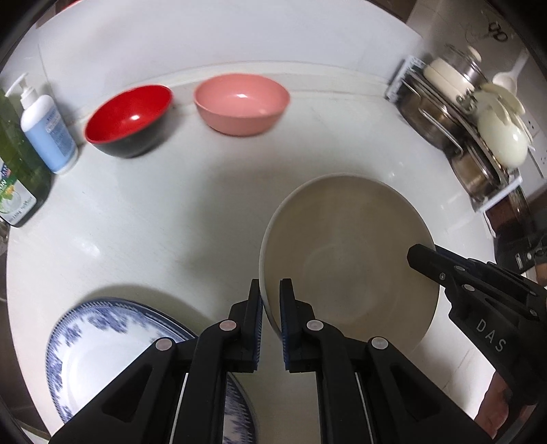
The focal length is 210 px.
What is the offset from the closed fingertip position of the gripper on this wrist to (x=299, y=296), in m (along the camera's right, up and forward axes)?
(0.020, -0.009, 0.008)

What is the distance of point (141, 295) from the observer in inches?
6.07

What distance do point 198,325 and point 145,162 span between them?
195 mm

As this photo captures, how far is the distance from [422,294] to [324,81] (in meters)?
0.396

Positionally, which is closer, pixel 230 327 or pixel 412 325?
pixel 230 327

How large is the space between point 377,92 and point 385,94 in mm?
36

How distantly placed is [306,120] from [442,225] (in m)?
0.279

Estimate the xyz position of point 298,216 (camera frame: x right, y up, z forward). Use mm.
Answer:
(17, 10, 132)

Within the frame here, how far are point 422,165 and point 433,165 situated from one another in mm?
51

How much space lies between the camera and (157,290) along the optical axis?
0.522 feet

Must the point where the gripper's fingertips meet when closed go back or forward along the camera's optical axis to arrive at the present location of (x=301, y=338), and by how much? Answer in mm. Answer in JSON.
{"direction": "back", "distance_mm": 60}

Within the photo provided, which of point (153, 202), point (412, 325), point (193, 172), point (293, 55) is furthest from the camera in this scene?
point (293, 55)

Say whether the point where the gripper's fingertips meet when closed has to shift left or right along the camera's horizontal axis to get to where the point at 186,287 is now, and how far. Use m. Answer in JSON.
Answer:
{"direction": "left", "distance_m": 0.073}

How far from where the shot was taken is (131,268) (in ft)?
0.529

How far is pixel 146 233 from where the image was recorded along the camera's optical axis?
0.583 feet

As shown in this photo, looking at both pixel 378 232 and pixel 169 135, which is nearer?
pixel 378 232

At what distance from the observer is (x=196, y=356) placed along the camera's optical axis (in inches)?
2.27

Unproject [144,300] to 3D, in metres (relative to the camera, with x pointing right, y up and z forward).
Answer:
(-0.111, -0.060, 0.153)

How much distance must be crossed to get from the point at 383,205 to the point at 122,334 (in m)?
0.221

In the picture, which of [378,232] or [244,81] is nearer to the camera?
[378,232]

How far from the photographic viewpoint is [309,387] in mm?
146

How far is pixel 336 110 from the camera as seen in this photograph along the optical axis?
0.320 meters

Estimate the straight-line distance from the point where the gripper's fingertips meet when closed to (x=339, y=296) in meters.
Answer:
0.053

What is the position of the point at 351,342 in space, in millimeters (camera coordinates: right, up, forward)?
(30, -42, 68)

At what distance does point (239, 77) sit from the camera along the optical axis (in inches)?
9.39

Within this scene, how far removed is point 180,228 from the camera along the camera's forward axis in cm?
18.6

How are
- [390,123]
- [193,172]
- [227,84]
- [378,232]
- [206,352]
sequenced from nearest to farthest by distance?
1. [206,352]
2. [378,232]
3. [193,172]
4. [227,84]
5. [390,123]
